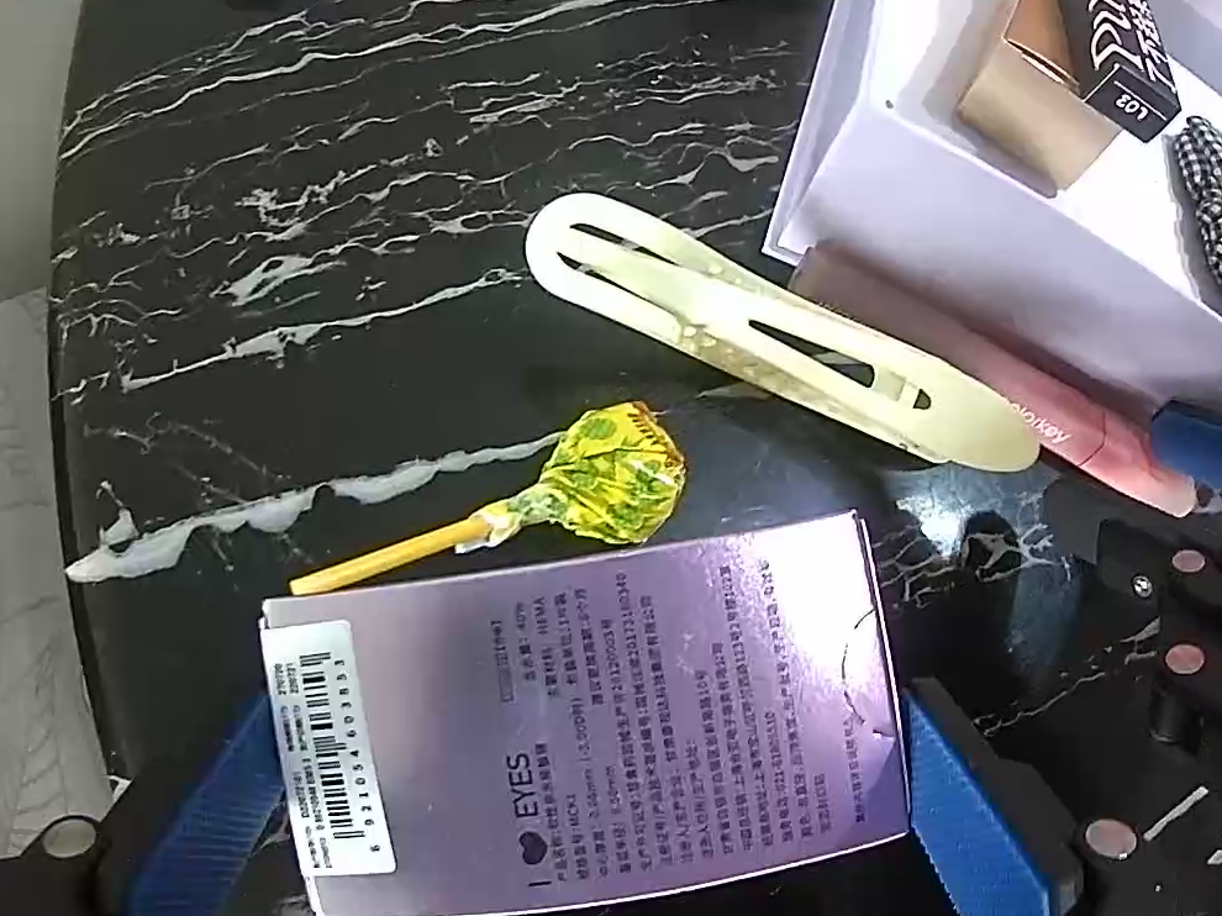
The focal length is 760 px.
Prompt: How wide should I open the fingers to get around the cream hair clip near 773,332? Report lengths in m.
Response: 0.021 m

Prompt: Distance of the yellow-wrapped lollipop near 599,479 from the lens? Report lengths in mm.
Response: 139 mm

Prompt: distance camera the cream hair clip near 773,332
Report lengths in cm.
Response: 16.3 cm

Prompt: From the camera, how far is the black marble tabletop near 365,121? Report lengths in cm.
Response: 18.5 cm

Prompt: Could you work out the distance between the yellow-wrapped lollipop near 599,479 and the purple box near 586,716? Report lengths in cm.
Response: 5.1 cm

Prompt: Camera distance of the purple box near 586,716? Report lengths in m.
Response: 0.099 m

